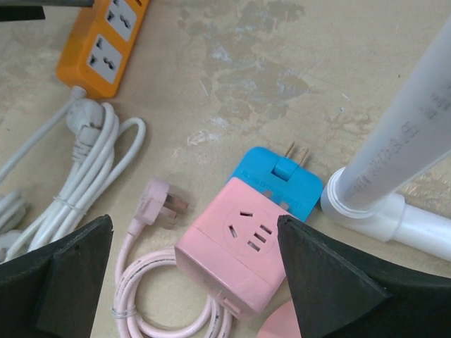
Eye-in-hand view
is the robot's hand on the left or right of the pink socket block at pixel column 227, row 251 in this shot?
=> left
Taking the small connector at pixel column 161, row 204 as the fixed target, in which direction, right or left, must the blue adapter travel within the frame?
=> left
To place the pink socket block at pixel column 227, row 251 at the blue adapter, would a person move it down or up in the picture?
=> up
fingertips past the blue adapter after moving the gripper 0.04 meters forward? (yes/no)
=> no
